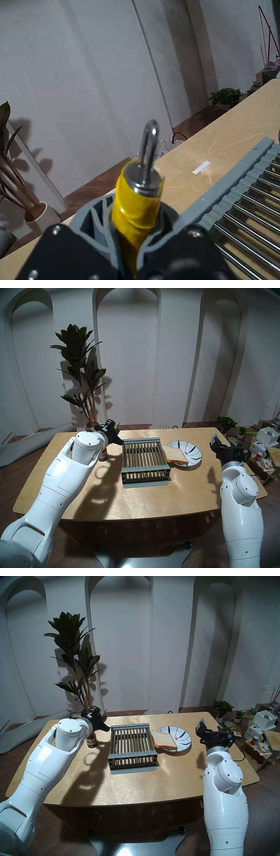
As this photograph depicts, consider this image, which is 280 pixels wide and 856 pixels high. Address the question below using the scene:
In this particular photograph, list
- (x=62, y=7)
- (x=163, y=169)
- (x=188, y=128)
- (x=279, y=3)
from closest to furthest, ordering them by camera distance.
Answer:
(x=163, y=169) < (x=62, y=7) < (x=188, y=128) < (x=279, y=3)

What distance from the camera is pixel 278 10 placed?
286.2 centimetres

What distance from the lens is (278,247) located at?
0.135m

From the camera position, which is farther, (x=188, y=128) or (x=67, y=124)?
(x=188, y=128)

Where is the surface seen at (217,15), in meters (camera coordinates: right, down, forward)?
(0.857, -1.367, 1.828)

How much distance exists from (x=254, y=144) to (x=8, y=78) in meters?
1.585

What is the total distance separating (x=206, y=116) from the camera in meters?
2.134

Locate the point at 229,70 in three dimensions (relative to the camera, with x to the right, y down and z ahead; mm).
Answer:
(1091, -840, 2127)

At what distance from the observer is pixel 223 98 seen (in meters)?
1.888

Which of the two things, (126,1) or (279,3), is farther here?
(279,3)

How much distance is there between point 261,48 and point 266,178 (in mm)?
3533

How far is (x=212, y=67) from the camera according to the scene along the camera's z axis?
2019 millimetres

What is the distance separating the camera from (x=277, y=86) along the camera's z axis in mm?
557

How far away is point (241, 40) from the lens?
2125 mm

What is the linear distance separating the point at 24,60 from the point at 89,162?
104.5 cm

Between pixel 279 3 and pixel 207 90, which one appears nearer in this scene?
pixel 207 90

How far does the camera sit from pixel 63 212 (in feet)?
5.029

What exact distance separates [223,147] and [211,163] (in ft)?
0.182

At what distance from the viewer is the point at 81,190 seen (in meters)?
1.713

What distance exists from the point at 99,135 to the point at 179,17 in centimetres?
152.3

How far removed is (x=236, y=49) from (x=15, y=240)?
311.1cm

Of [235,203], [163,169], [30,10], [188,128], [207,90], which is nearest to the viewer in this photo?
[235,203]

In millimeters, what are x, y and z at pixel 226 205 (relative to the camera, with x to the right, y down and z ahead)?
(95, 71, 192)
